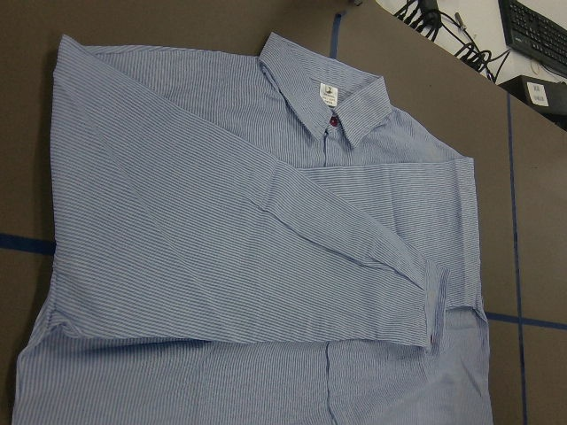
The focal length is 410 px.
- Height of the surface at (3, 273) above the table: 0.0 centimeters.
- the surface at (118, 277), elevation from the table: 1.6 centimeters.
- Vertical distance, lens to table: 34.5 centimeters.
